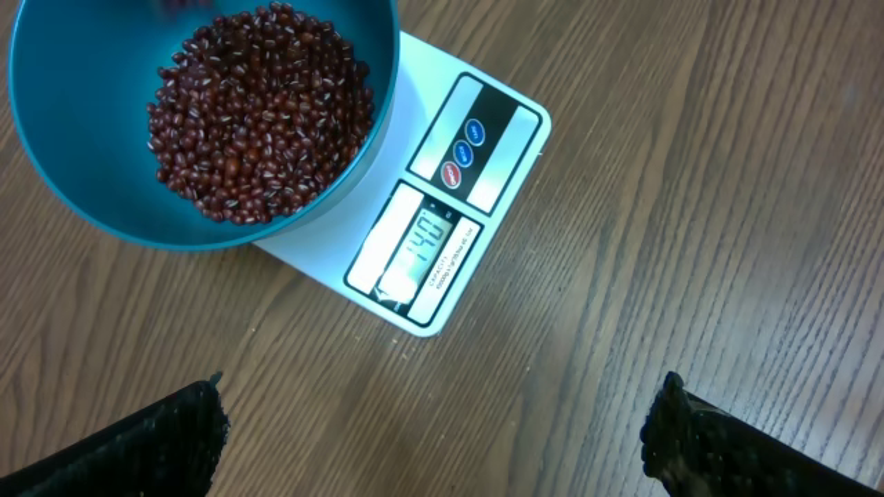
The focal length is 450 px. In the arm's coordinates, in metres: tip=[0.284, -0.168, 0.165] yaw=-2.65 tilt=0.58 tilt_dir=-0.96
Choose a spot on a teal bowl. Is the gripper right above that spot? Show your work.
Teal bowl: at (90, 47)
Spot straight below the gripper: (464, 341)
Error right in the image ≈ -0.178 m
Error up in the image ≈ 0.143 m
Image right, in the arm's axes = (cos(yaw), sin(yaw)) = (cos(-2.65), sin(-2.65)) = (-0.882, -0.472)
Image up, in the arm's axes = (-sin(yaw), cos(yaw)) = (0.472, -0.882)
Move = error right × image right + error up × image up = -0.178 × (-0.882, -0.472) + 0.143 × (0.472, -0.882) = (0.224, -0.042) m
Target = tip + move = (0.284, -0.168) + (0.224, -0.042) = (0.508, -0.210) m
Distance to move = √(0.224² + (-0.042)²) = 0.228 m
Lined up (within 0.02 m)? 0.228 ≥ 0.02, so no
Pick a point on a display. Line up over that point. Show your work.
Display: at (428, 234)
Spot straight below the gripper: (464, 341)
Error right in the image ≈ -0.021 m
Error up in the image ≈ 0.061 m
Image right, in the arm's axes = (cos(yaw), sin(yaw)) = (cos(-2.65), sin(-2.65)) = (-0.882, -0.472)
Image up, in the arm's axes = (-sin(yaw), cos(yaw)) = (0.472, -0.882)
Move = error right × image right + error up × image up = -0.021 × (-0.882, -0.472) + 0.061 × (0.472, -0.882) = (0.047, -0.044) m
Target = tip + move = (0.284, -0.168) + (0.047, -0.044) = (0.331, -0.212) m
Distance to move = √(0.047² + (-0.044)²) = 0.064 m
Lined up before the move (within 0.02 m)? 0.064 ≥ 0.02, so no
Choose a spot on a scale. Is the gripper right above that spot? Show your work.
Scale: at (391, 247)
Spot straight below the gripper: (464, 341)
Error right in the image ≈ -0.041 m
Error up in the image ≈ 0.053 m
Image right, in the arm's axes = (cos(yaw), sin(yaw)) = (cos(-2.65), sin(-2.65)) = (-0.882, -0.472)
Image up, in the arm's axes = (-sin(yaw), cos(yaw)) = (0.472, -0.882)
Move = error right × image right + error up × image up = -0.041 × (-0.882, -0.472) + 0.053 × (0.472, -0.882) = (0.061, -0.027) m
Target = tip + move = (0.284, -0.168) + (0.061, -0.027) = (0.345, -0.195) m
Distance to move = √(0.061² + (-0.027)²) = 0.067 m
Lined up (within 0.02 m)? 0.067 ≥ 0.02, so no
